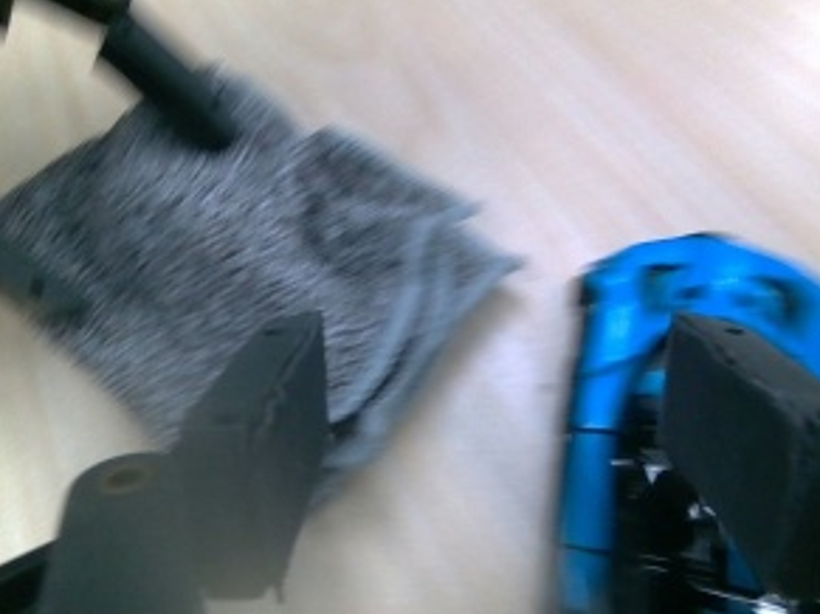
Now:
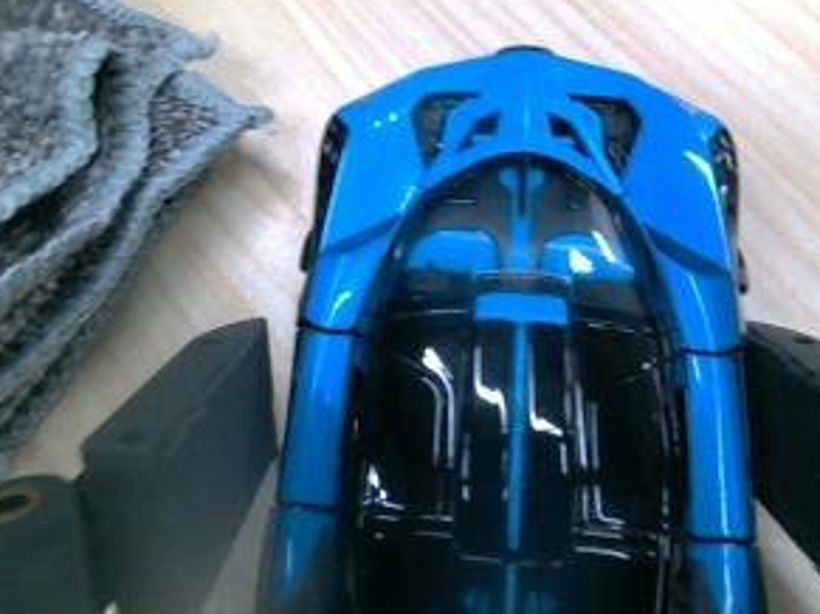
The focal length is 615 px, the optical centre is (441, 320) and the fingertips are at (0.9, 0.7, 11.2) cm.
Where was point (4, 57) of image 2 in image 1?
[362, 223]
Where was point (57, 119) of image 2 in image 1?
[397, 268]
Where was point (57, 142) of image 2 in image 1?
[399, 285]
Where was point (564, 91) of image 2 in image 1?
[750, 272]
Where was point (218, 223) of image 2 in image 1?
[479, 338]
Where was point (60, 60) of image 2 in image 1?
[402, 230]
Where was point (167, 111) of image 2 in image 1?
[451, 258]
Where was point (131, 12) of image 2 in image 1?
[422, 181]
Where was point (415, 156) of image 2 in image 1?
[640, 310]
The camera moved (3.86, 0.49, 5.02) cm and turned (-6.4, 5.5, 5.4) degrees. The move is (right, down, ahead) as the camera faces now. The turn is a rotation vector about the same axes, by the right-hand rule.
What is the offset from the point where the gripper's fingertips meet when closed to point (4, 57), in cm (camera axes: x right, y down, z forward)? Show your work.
Same point in image 1: (362, 223)
Lens distortion: small
With the camera's turn undone = (362, 223) rotated by (6.4, -5.5, -5.4) degrees = (286, 160)
Disparity in x = 286 - 4 = 282 px
Pixels from centre = 286 - 441 = -155 px
Depth = (focal length * move right - pixels from centre * move ahead) / disparity = (615 * 3.86 - (-155) * 5.02) / 282 = (2373.9 - (-778.1)) / 282 = 3152 / 282 = 11.2 cm
Right of the camera = (x - centre x) * depth / focal length = (4 - 441) * 11.2 / 615 = -8.0 cm
Down from the camera = (y - centre y) * depth / focal length = (57 - 320) * 11.2 / 615 = -4.8 cm
Offset = (right, down, depth) - fingertips = (-8.0, -4.8, 11.2) - (0.9, 0.7, 11.2) = (-8.9, -5.5, 0.0) cm
Would closing now pinch that exact spot? no
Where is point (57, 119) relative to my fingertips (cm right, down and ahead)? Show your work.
Same point in image 1: (397, 268)
Lens distortion: small
With the camera's turn undone = (397, 268) rotated by (6.4, -5.5, -5.4) degrees = (328, 204)
Disparity in x = 328 - 57 = 271 px
Pixels from centre = 328 - 441 = -113 px
Depth = (focal length * move right - pixels from centre * move ahead) / disparity = (615 * 3.86 - (-113) * 5.02) / 271 = (2373.9 - (-567.26)) / 271 = 2941.16 / 271 = 10.9 cm
Right of the camera = (x - centre x) * depth / focal length = (57 - 441) * 10.9 / 615 = -6.8 cm
Down from the camera = (y - centre y) * depth / focal length = (119 - 320) * 10.9 / 615 = -3.6 cm
Offset = (right, down, depth) - fingertips = (-6.8, -3.6, 10.9) - (0.9, 0.7, 11.2) = (-7.7, -4.3, -0.3) cm
Would closing now pinch that exact spot? no
